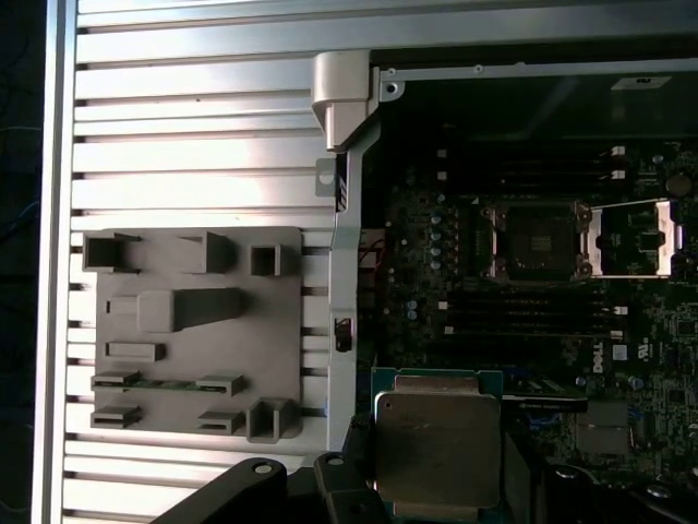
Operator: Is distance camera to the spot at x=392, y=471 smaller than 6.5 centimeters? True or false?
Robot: false
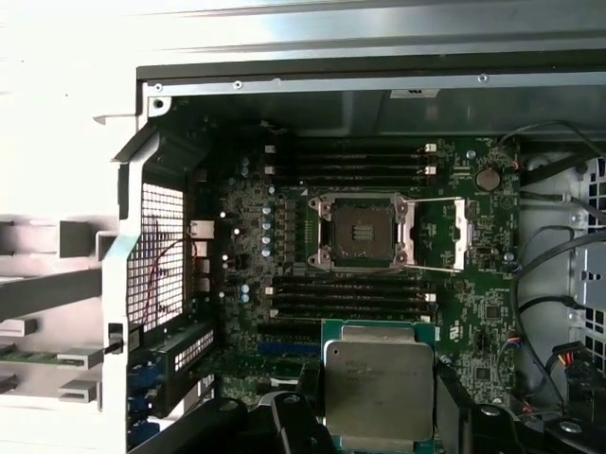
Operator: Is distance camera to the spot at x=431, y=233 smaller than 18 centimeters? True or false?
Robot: false
